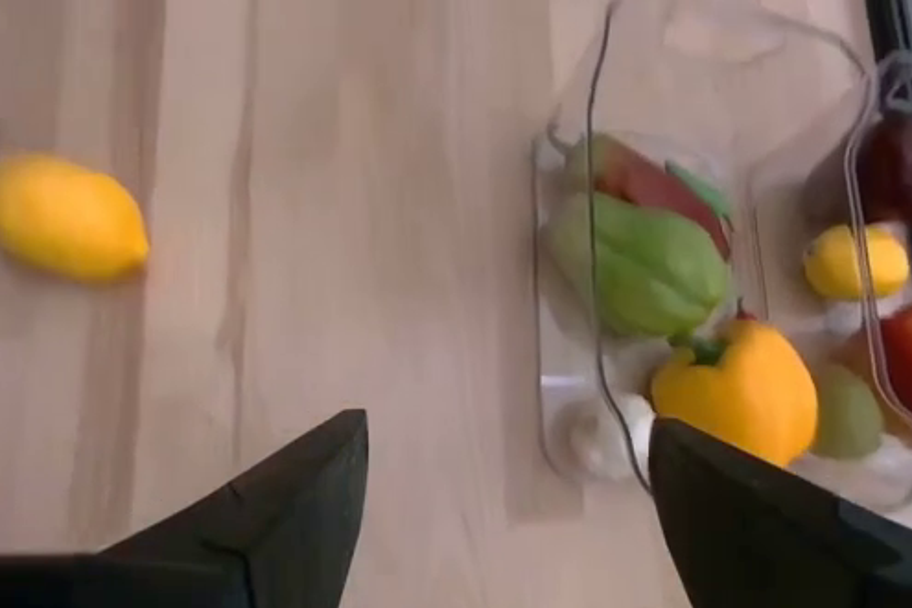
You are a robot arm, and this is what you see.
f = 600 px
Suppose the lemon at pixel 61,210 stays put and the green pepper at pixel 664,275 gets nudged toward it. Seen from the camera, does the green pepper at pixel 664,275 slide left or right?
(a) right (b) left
b
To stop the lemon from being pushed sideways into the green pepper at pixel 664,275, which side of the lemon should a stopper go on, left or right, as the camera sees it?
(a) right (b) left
a
